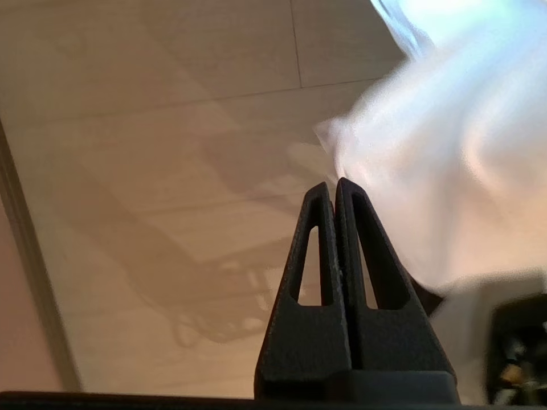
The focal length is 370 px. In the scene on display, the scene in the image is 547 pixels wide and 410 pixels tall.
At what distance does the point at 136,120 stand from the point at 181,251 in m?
0.284

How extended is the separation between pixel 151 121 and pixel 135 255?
29.3cm

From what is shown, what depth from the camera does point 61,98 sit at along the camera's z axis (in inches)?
28.29

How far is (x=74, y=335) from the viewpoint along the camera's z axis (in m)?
0.869

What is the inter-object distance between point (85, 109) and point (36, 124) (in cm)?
9.8

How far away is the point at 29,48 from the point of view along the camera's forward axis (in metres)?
0.701

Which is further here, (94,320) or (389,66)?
(94,320)

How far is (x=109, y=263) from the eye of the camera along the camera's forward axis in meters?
0.823

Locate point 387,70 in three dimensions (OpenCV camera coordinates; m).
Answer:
(0.224, -0.265, 0.709)

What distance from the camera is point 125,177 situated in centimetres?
77.1

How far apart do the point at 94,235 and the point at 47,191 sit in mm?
124

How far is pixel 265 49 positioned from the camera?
0.707 meters

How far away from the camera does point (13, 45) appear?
27.54 inches

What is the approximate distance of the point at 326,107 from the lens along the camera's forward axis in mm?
732

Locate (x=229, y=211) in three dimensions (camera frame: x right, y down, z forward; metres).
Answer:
(-0.090, 0.014, 0.791)

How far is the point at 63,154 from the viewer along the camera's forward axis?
74.0 centimetres

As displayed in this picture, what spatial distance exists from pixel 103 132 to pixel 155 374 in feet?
1.895

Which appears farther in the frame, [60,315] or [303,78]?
[60,315]

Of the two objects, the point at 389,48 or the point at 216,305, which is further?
the point at 216,305

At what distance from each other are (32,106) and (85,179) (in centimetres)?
15.8

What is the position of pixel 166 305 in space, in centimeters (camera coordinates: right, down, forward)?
(-24.0, 22.8, 85.2)
